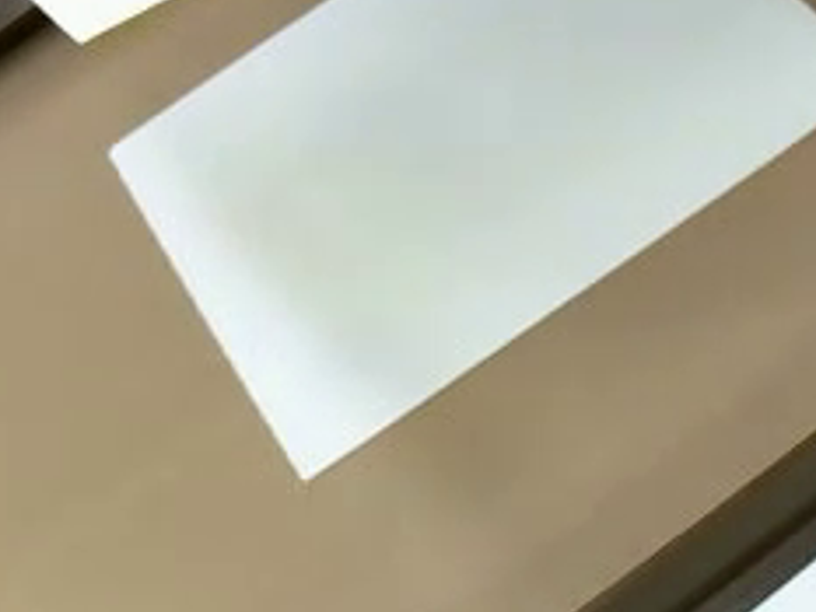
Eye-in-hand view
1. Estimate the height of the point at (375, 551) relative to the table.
0 millimetres
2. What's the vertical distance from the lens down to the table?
447 millimetres
